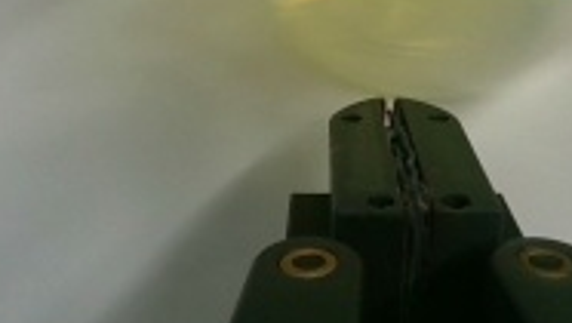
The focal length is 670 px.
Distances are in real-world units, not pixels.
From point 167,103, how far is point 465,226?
7.1 centimetres

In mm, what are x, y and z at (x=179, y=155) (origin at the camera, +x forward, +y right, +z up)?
(125, -19, 1)

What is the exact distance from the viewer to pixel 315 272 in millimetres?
69

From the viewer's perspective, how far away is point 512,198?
126mm

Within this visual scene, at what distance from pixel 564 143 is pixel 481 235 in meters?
0.073

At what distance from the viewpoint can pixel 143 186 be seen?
0.122 metres

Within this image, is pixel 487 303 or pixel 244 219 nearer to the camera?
pixel 487 303

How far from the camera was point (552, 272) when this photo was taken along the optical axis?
2.75 inches

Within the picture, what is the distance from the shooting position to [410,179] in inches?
3.29

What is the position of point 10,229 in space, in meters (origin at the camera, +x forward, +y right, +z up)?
(0.116, -0.046, -0.011)

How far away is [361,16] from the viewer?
0.452ft

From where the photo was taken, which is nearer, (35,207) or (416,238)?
(416,238)

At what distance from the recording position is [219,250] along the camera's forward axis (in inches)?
4.71

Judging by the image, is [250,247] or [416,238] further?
[250,247]

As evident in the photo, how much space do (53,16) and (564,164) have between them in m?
0.108

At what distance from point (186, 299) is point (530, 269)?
0.063 metres

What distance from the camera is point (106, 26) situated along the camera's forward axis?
134 mm

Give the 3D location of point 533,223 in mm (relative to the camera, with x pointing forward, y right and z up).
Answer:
(122, 46, -11)

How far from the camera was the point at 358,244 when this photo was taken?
0.077 meters

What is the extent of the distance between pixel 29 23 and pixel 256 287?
0.294 feet
